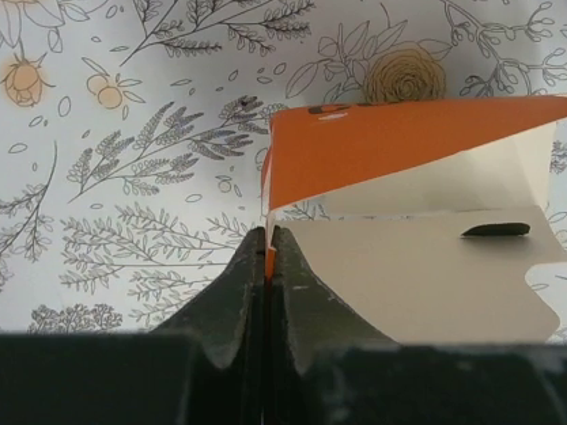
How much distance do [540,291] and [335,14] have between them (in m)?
0.188

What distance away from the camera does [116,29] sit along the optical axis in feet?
0.747

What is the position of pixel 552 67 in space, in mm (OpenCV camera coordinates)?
(128, -69, 249)

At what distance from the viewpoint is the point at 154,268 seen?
0.898 feet

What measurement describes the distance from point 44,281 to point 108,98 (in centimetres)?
10.2

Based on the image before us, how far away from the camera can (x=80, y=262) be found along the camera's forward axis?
0.269m

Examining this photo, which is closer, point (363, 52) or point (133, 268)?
point (363, 52)

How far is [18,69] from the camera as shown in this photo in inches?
9.09

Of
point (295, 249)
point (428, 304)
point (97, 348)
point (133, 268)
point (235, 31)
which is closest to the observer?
point (97, 348)

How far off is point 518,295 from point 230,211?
13.5cm

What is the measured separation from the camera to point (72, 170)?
0.250m

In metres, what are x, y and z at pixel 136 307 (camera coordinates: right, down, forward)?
(-0.077, 0.049, 0.281)

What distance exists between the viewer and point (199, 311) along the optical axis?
89mm

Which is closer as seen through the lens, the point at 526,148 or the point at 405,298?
the point at 405,298

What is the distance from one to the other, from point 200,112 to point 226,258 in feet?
0.252

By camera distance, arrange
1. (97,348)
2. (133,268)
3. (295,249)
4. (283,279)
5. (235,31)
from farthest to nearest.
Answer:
(133,268) → (235,31) → (295,249) → (283,279) → (97,348)

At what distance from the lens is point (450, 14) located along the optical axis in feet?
0.774

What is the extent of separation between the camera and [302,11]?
23.1cm

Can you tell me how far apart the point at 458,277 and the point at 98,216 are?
0.552ft

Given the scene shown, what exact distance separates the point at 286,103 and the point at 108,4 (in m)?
0.090

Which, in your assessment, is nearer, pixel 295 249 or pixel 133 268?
pixel 295 249

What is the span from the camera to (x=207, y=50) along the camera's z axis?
0.768 ft

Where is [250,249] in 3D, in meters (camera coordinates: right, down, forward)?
(-0.008, 0.009, 0.127)
